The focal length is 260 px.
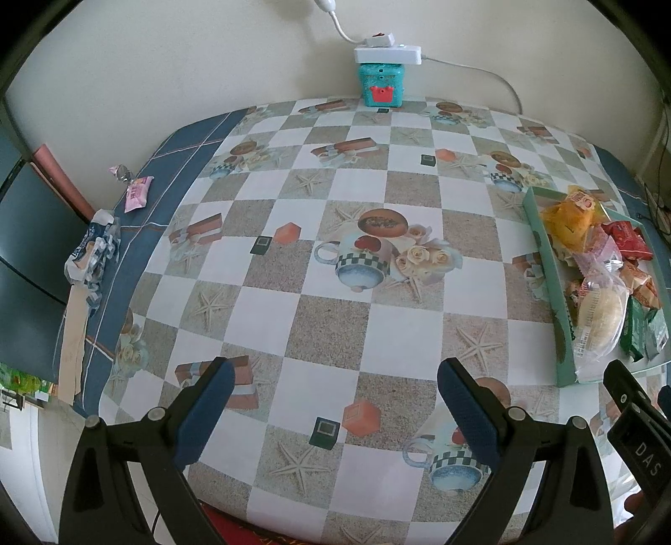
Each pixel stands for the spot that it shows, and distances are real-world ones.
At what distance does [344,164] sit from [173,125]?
594 mm

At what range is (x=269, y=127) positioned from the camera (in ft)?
1.325

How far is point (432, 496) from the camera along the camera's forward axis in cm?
14.2

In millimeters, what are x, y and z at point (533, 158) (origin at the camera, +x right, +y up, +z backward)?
(323, 210, -285)

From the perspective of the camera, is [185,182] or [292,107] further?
[292,107]

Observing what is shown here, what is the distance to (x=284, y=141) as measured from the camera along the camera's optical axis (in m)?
0.369

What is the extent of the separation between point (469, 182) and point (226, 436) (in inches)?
15.22

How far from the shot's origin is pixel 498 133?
0.321 metres

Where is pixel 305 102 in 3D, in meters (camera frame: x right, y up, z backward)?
(-0.061, 0.388, -0.433)

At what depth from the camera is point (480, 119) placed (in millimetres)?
344

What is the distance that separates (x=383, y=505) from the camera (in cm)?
14.5

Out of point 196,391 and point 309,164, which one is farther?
point 309,164

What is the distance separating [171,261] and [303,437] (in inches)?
10.58

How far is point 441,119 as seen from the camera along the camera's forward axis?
34.9 cm

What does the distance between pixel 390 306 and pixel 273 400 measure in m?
0.131

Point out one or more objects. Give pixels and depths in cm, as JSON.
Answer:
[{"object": "table", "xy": [335, 317], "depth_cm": 22.6}, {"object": "teal box", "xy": [382, 83], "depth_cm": 33.8}]

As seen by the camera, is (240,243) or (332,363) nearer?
(332,363)

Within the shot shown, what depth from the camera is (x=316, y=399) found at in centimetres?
19.6
